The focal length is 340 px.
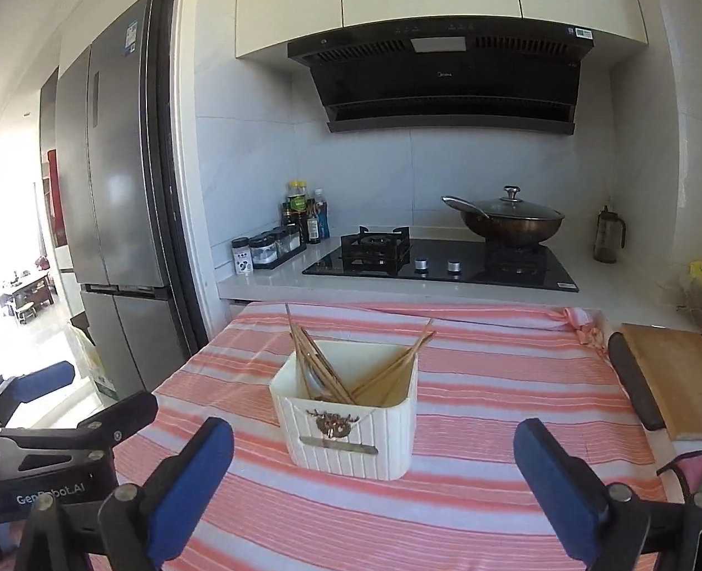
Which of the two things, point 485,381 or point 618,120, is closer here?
point 485,381

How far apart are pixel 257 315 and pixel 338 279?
0.233m

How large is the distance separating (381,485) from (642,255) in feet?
3.183

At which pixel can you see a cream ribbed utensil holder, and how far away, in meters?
[347,434], 0.351 meters

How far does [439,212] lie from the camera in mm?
1262

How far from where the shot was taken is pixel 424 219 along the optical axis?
1292 mm

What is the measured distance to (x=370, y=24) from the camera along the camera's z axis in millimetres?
766

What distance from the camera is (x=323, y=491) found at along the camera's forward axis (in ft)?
1.189

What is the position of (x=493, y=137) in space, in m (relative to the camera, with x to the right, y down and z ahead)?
(0.507, -0.553, 1.092)

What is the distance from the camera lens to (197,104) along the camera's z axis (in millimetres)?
814

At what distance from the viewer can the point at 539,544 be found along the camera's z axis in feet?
0.802

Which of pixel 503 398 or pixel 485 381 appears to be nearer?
pixel 503 398

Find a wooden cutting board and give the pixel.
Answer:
[690, 377]

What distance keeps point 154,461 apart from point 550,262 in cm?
110.2

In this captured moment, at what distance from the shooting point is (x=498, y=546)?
0.258m

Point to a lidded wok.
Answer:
[512, 219]

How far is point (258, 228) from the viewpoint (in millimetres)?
1173

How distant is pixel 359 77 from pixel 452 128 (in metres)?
0.386

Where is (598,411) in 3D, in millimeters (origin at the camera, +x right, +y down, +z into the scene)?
(385, 188, 405)

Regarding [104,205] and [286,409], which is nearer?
[286,409]
